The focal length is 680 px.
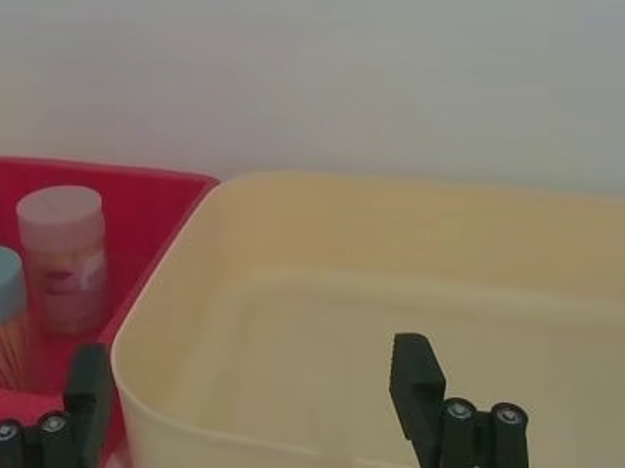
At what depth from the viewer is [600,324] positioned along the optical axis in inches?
17.13

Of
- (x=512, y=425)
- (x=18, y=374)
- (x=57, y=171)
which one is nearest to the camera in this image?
(x=512, y=425)

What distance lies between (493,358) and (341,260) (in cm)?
11.2

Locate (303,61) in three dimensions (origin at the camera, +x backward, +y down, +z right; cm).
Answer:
(-47.7, -12.2, -0.7)

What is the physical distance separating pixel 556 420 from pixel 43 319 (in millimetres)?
287

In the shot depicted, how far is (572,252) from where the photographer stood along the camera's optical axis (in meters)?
0.44

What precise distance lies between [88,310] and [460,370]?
216 millimetres

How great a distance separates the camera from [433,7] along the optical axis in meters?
0.45

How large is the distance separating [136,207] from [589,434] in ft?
0.97

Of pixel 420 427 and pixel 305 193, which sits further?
pixel 305 193

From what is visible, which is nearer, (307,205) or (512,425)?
(512,425)

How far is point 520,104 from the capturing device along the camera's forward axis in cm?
47.0

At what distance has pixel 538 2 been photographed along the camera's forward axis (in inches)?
17.34

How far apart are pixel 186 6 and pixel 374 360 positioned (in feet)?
0.90

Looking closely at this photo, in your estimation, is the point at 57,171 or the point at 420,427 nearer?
the point at 420,427

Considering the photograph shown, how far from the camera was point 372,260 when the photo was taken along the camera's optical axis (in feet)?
1.49

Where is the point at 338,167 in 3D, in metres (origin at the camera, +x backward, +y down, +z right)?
(-0.503, -0.049, 0.018)

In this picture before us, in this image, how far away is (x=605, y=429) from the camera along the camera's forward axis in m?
0.36

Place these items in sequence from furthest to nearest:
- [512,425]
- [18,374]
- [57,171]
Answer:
[57,171]
[18,374]
[512,425]

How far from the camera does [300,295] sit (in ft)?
1.46

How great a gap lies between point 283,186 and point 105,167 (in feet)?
0.41

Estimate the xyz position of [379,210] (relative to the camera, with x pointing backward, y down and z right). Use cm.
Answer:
(-44.2, -1.5, 4.2)

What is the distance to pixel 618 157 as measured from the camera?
47.3 centimetres
